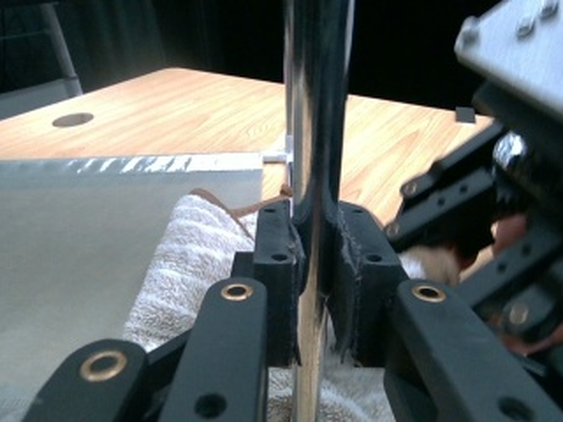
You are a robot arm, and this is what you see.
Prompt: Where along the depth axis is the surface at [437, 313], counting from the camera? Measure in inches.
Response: Around 3 inches.

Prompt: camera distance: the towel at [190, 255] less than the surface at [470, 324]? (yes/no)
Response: No

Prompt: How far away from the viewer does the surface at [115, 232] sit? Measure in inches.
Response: Depth: 11 inches.

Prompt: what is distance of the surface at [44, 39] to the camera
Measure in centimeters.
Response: Roughly 153 centimeters from the viewpoint.

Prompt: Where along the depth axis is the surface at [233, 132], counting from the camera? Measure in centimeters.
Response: Roughly 43 centimeters.

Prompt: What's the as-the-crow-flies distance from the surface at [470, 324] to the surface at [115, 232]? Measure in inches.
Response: About 11 inches.

